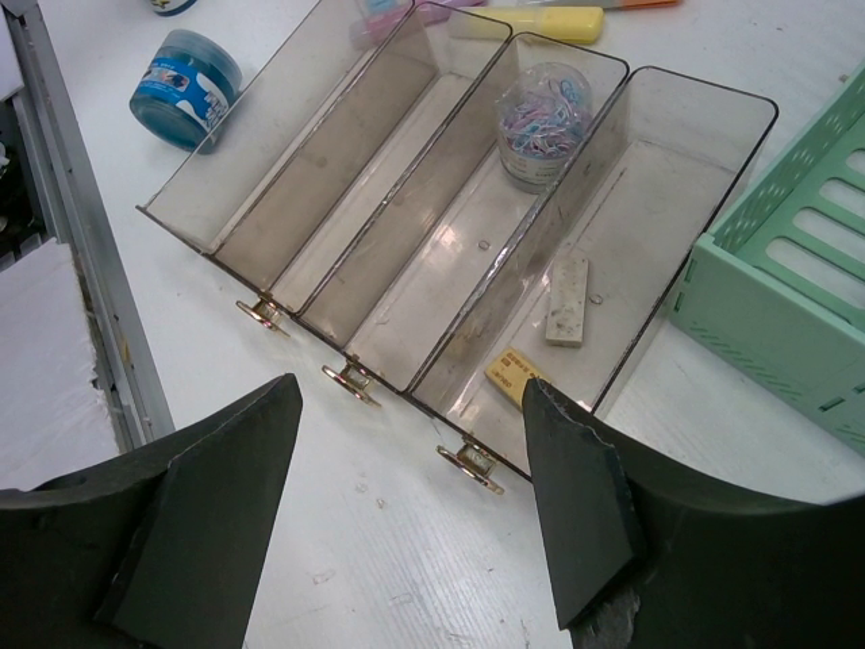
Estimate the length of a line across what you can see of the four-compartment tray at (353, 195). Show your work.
Physical span ≈ 23.1 cm
Opposite edges: (346, 357), (535, 35)
Apparent span = √((535 − 346)² + (357 − 35)²) = 373 px
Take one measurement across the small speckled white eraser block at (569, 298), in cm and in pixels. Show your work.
Physical span ≈ 2.0 cm
Opposite edges: (550, 297), (585, 300)
Apparent span = √((585 − 550)² + (300 − 297)²) = 35 px
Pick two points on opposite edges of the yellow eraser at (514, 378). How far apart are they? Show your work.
Physical span ≈ 2.3 cm
Opposite edges: (502, 391), (530, 362)
Apparent span = √((530 − 502)² + (391 − 362)²) = 40 px
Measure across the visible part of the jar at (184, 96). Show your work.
Physical span ≈ 8.7 cm
Opposite edges: (163, 139), (212, 42)
Apparent span = √((212 − 163)² + (139 − 42)²) = 109 px
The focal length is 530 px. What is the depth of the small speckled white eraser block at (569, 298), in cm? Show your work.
Distance from the camera = focal length × physical span ÷ apparent span = 530 × 2.0 ÷ 35 = 30.3 cm
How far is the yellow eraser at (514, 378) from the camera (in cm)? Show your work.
Distance from the camera = focal length × physical span ÷ apparent span = 530 × 2.3 ÷ 40 = 30.5 cm
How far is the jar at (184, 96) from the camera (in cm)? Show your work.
Distance from the camera = focal length × physical span ÷ apparent span = 530 × 8.7 ÷ 109 = 42.3 cm
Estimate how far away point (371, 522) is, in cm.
30.3
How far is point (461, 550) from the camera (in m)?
0.285
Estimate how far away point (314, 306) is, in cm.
29.6
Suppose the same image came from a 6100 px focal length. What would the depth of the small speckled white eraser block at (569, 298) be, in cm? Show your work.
Distance from the camera = focal length × physical span ÷ apparent span = 6100 × 2.0 ÷ 35 = 348.6 cm
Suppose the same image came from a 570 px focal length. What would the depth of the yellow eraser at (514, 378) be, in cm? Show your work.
Distance from the camera = focal length × physical span ÷ apparent span = 570 × 2.3 ÷ 40 = 32.8 cm
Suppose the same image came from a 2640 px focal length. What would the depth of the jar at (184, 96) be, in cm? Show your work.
Distance from the camera = focal length × physical span ÷ apparent span = 2640 × 8.7 ÷ 109 = 210.7 cm
